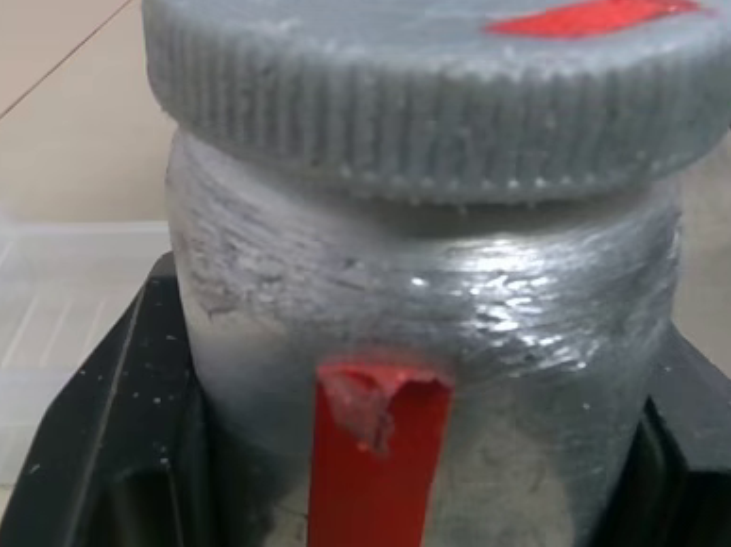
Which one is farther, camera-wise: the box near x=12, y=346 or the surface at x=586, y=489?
The box near x=12, y=346, by depth.
